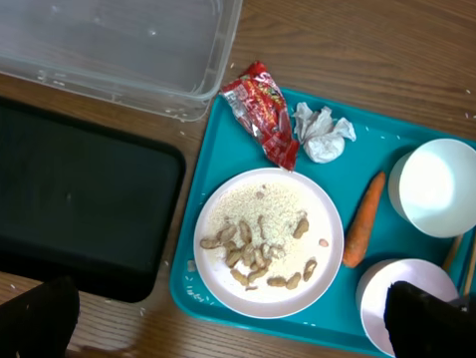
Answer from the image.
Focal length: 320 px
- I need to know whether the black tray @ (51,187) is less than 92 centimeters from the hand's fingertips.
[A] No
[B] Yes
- B
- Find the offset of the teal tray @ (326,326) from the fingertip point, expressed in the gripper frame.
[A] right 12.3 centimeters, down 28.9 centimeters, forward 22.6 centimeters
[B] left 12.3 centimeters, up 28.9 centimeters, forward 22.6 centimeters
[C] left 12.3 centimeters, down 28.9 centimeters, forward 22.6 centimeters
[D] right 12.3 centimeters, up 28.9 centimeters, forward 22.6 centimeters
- A
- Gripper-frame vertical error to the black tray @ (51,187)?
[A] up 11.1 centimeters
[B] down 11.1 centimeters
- B
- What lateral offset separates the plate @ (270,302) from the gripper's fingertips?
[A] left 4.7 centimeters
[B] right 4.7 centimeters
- B
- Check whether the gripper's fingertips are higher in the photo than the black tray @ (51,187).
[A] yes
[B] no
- B
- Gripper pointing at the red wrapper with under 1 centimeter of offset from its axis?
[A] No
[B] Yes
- A
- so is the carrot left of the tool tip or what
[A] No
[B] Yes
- A
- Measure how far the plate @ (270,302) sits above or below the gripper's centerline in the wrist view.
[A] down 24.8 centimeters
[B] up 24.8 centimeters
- A
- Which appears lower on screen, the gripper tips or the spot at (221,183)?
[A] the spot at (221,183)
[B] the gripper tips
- B
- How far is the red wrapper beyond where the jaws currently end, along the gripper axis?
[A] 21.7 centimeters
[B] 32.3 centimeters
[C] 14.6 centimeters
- B
